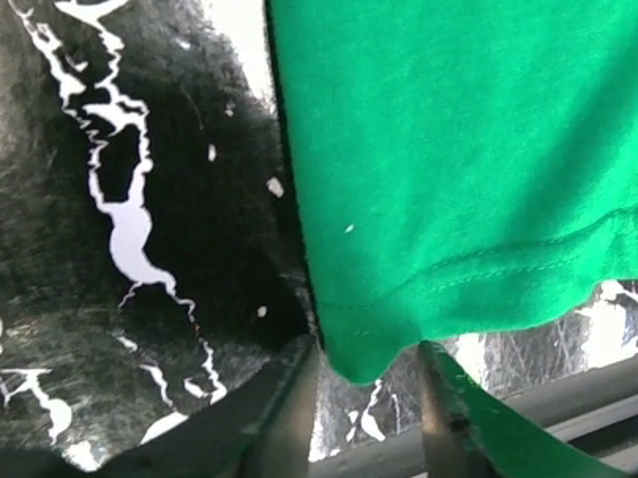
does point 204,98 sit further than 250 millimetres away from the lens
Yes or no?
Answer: no
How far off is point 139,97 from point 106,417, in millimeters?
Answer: about 72 millimetres
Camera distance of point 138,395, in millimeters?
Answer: about 141 millimetres
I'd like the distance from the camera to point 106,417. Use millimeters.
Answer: about 141 millimetres
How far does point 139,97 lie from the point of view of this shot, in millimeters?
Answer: about 117 millimetres
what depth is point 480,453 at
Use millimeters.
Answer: about 76 millimetres
